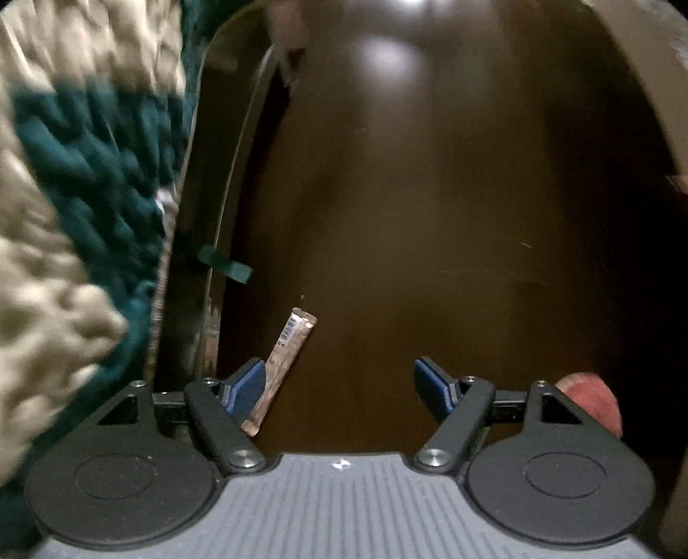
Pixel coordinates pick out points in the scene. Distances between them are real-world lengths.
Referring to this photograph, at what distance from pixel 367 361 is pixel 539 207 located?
0.891 ft

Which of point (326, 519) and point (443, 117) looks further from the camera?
point (443, 117)

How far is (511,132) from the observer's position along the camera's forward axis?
343mm

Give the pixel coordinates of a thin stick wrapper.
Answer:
(281,370)

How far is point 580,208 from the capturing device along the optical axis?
32.4 cm

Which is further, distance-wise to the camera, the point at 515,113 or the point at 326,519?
the point at 515,113

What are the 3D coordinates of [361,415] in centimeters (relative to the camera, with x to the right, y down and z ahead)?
(2.3, 12.2, 30.8)

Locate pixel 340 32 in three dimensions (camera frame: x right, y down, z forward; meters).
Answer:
(0.004, -0.405, 0.387)

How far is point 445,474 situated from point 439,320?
27.3 cm

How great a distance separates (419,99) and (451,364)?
323 mm

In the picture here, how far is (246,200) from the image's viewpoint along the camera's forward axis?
1.144 ft

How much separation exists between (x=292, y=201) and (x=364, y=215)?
0.080 meters

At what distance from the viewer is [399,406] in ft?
1.007

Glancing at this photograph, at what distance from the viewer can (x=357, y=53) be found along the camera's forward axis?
14.77 inches

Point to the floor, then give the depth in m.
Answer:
(430,215), 0.332 m

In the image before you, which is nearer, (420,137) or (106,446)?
(106,446)

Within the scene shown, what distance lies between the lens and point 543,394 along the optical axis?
0.275 feet

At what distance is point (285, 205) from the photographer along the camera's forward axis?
343 millimetres

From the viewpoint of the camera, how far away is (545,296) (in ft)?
1.024
